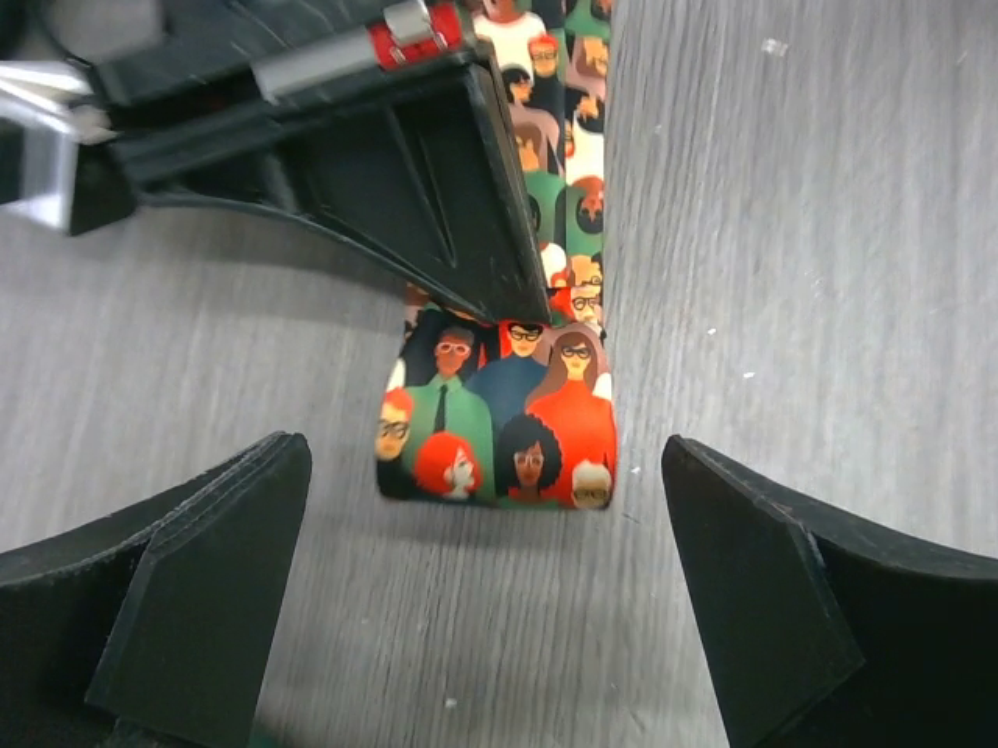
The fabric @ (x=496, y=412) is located 2.1 cm from the end effector's fingertips.
